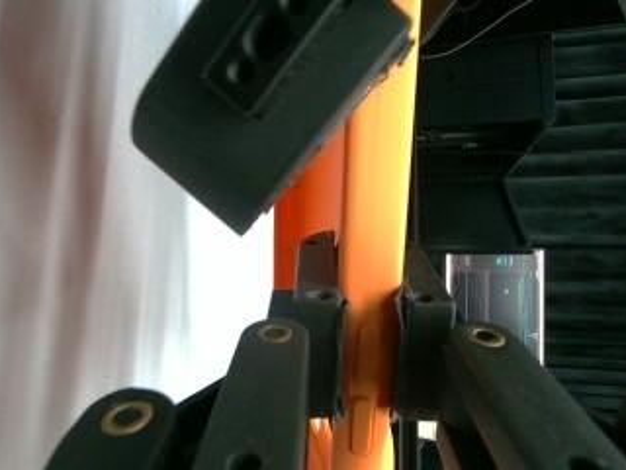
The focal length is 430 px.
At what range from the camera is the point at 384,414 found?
0.262 ft

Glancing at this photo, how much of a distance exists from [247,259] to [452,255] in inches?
44.69

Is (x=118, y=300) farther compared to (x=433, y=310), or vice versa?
(x=118, y=300)

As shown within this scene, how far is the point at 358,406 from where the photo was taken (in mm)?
79

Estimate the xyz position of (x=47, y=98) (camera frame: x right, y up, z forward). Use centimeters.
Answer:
(-7.4, 3.8, 11.8)

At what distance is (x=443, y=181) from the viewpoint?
1.440 metres

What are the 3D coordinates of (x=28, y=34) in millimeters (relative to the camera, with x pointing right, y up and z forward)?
(-75, 53, 112)

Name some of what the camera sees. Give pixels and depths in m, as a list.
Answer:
- case [378,196]: 0.073 m
- tray [495,294]: 1.257 m

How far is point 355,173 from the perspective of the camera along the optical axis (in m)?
0.073

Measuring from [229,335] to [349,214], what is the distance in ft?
0.568

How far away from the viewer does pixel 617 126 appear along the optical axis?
5.296 feet

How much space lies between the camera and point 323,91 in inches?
2.08

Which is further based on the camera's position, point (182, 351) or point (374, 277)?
point (182, 351)

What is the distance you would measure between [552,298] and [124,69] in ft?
5.871

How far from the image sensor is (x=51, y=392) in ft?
0.387

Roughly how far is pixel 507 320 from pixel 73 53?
1.331 metres

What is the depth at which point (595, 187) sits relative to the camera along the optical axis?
1.616 metres

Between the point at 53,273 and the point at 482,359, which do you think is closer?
the point at 482,359
